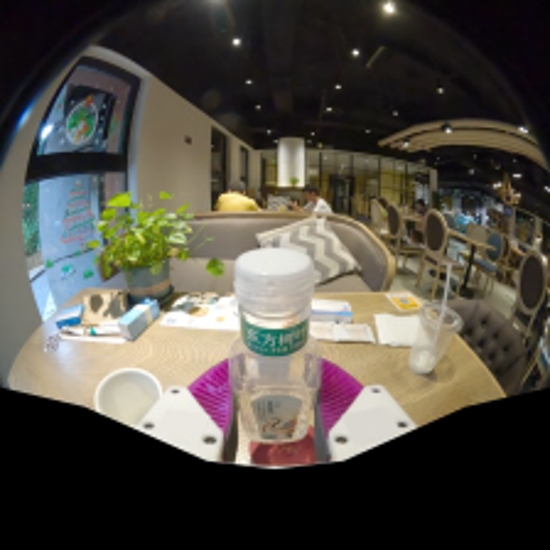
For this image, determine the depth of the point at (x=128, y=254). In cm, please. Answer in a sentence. Along the camera's viewing axis, the point at (x=128, y=254) is 39.0 cm out.
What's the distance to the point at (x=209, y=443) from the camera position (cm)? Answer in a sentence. The estimated depth of the point at (x=209, y=443) from the camera is 6.4 cm.
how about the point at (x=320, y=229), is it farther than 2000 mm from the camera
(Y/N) N.
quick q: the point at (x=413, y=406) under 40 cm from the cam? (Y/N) Y.
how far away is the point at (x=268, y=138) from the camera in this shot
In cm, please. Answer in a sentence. In camera coordinates, the point at (x=268, y=138) has a depth of 494.8 cm.
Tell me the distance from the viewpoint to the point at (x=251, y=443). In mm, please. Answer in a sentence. The range from the camera to the point at (x=251, y=443) is 196 mm.
